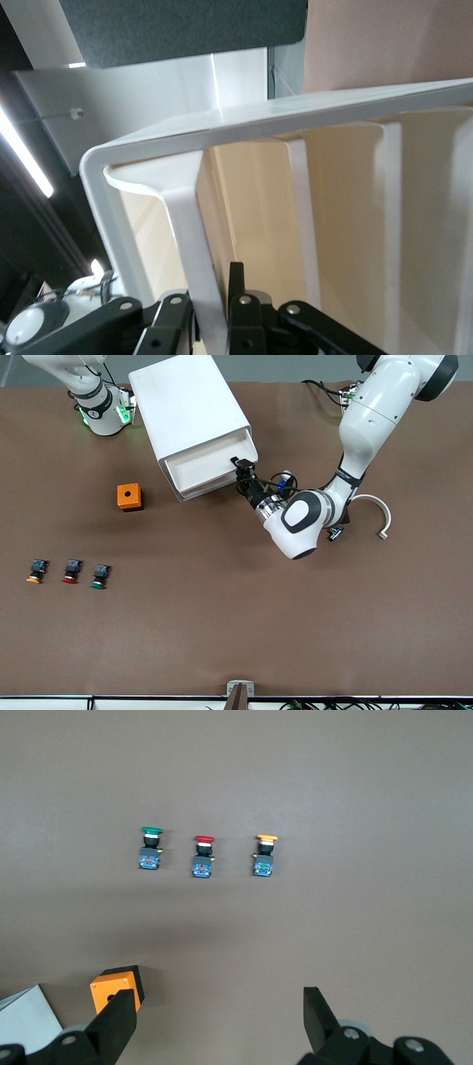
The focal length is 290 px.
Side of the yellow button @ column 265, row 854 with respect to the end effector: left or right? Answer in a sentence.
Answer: From the hand's current position, the yellow button @ column 265, row 854 is to the right.
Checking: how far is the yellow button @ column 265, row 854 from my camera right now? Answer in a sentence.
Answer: The yellow button @ column 265, row 854 appears at a camera distance of 55.3 cm.
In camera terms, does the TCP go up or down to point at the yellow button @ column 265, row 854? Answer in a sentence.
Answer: Seen from the hand camera, aiming at the yellow button @ column 265, row 854 calls for a shift up.
